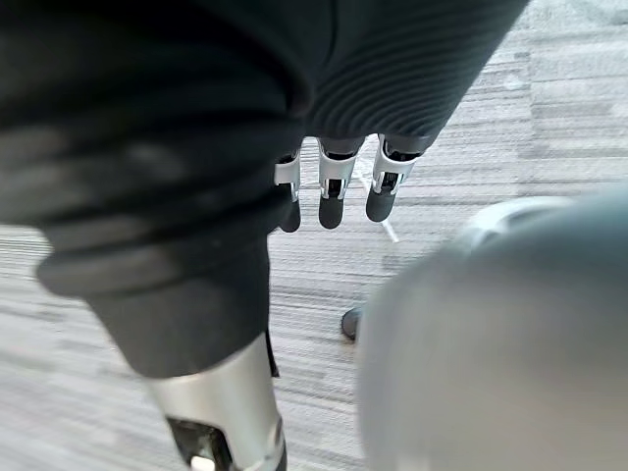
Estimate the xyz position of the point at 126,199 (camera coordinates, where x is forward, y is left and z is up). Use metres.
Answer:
(0.045, 0.027, 0.007)

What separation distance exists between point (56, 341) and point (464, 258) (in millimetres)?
941

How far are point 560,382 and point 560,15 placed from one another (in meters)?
0.69

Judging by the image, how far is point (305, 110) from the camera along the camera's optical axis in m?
0.06

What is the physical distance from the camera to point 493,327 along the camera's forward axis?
120 mm

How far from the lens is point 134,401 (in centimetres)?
65.3

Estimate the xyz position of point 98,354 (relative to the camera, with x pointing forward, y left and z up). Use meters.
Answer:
(0.695, 0.487, -0.250)

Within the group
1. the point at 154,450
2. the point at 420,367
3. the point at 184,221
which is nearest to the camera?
the point at 184,221

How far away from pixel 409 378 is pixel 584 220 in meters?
0.10

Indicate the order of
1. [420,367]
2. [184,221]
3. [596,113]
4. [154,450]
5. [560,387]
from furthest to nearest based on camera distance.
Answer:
[154,450] > [596,113] > [420,367] > [560,387] > [184,221]

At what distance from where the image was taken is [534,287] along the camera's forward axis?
11.5 centimetres

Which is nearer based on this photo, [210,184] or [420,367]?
[210,184]

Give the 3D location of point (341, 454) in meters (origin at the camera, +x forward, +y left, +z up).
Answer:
(0.514, -0.062, -0.358)

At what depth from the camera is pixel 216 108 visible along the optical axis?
0.150ft

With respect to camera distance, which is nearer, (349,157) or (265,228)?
(265,228)

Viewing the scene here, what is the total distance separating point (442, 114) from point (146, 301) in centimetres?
10.1

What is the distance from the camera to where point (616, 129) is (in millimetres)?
450

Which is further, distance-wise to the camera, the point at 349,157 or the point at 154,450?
the point at 154,450

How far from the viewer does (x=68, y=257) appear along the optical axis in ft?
0.16

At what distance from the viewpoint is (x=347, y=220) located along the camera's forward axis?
1.830ft

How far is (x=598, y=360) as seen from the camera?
0.318ft

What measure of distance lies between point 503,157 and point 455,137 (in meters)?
0.08

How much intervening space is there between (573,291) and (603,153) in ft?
1.73
